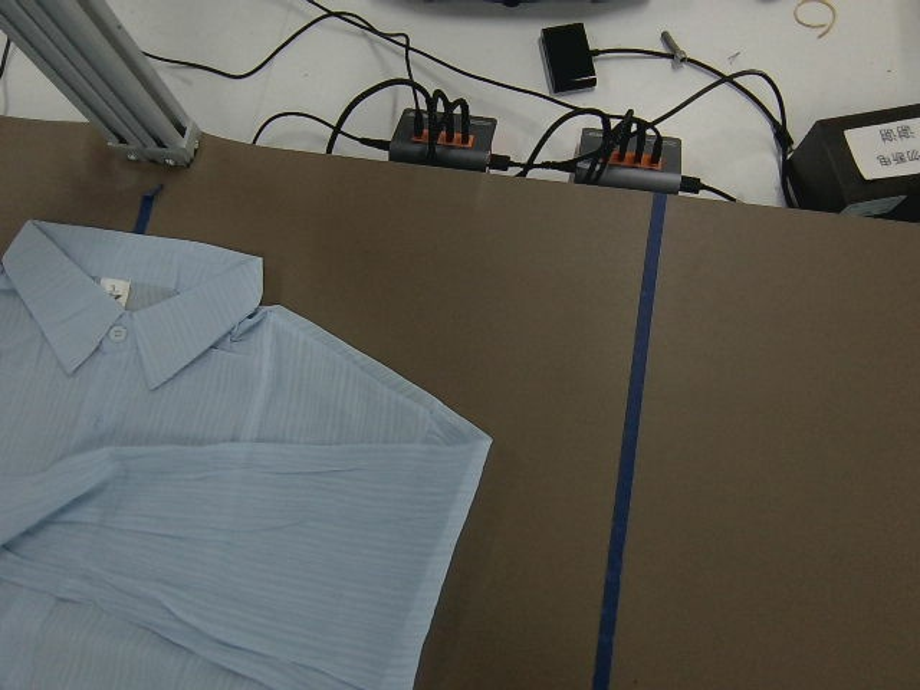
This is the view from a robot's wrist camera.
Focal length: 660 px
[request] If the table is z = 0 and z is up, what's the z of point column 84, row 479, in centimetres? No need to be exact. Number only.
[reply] 2
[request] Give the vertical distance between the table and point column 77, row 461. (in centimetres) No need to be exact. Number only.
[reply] 2
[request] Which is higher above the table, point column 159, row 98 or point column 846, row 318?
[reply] point column 159, row 98
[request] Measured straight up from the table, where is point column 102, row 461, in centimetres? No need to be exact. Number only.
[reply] 2
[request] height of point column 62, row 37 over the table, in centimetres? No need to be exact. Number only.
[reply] 14
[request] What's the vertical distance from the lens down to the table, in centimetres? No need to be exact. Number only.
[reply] 46
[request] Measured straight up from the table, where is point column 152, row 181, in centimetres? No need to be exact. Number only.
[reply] 0
